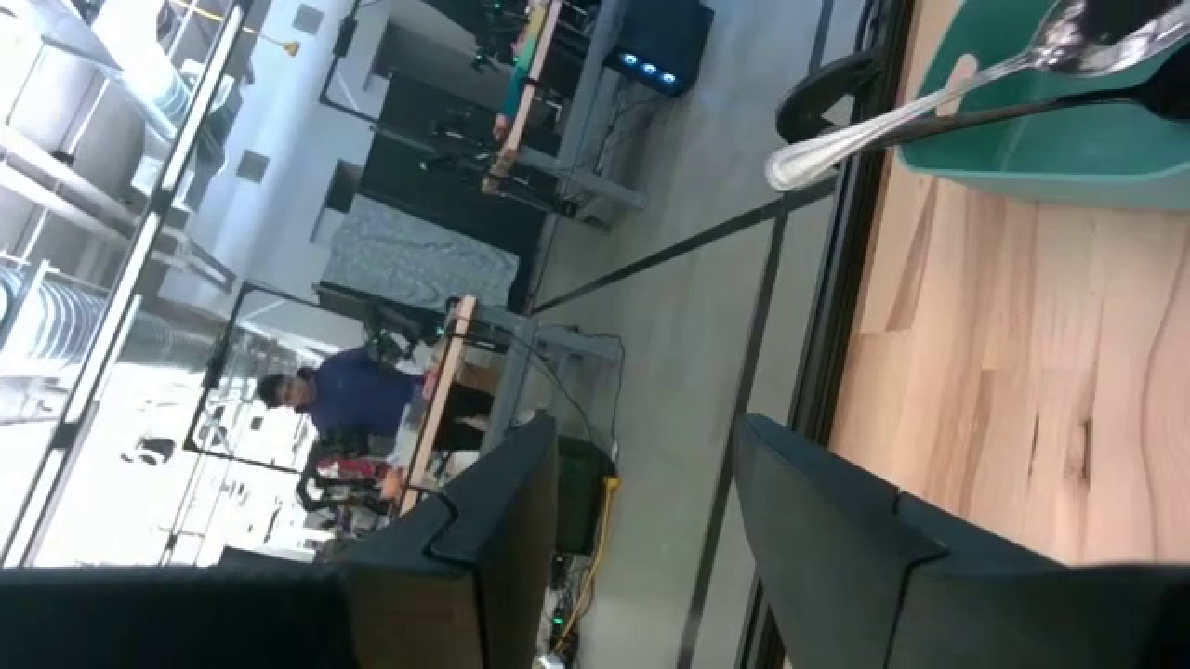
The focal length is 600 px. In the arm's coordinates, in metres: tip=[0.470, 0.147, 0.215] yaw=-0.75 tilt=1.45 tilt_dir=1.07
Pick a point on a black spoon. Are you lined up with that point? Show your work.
Black spoon: at (1159, 93)
Spot straight below the gripper: right of the image
Offset right in the image ≈ 0.110 m (measured parallel to the ground, though from here the point appears left of the landing spot)
Offset up in the image ≈ 0.174 m
Image right, in the arm's axes = (cos(yaw), sin(yaw)) = (cos(-0.75), sin(-0.75)) = (0.732, -0.682)
Image up, in the arm's axes = (-sin(yaw), cos(yaw)) = (0.682, 0.732)
Move = offset right × image right + offset up × image up = 0.110 × (0.732, -0.682) + 0.174 × (0.682, 0.732) = (0.199, 0.052) m
New position = tip + move = (0.470, 0.147) + (0.199, 0.052) = (0.669, 0.199) m
Distance to move = √(0.199² + 0.052²) = 0.206 m
Lined up (within 0.02 m)? 0.206 ≥ 0.02, so no
